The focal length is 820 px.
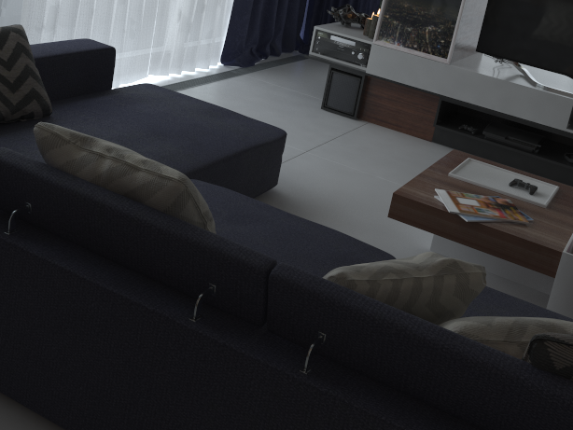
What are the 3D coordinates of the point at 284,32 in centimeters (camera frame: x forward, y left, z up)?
(654, 2, 147)

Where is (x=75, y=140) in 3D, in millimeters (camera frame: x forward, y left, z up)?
(2051, 524, 185)

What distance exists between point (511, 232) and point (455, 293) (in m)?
1.16

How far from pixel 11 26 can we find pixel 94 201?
151 centimetres

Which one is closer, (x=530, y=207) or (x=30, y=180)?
(x=30, y=180)

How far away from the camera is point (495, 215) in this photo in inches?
120

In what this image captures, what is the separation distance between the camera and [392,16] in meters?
4.88

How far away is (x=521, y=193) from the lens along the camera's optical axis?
3.35 m

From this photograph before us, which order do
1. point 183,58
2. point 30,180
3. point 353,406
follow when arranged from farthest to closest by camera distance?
point 183,58 > point 30,180 > point 353,406

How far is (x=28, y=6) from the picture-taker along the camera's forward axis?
13.2ft

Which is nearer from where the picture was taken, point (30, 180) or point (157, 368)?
point (157, 368)

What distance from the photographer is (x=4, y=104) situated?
2.98m

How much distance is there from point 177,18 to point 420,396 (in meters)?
3.89

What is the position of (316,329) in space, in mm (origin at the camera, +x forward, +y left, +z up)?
(1778, -64, -236)

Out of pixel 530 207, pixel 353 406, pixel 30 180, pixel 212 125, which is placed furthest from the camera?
pixel 212 125

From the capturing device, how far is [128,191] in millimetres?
1974

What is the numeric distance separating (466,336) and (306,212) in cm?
201

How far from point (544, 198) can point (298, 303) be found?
74.8 inches

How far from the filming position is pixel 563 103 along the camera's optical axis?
14.9 ft

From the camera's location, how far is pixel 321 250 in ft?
8.51

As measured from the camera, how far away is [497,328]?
1.74 m

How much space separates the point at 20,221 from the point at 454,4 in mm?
3301

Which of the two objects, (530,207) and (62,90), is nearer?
(530,207)
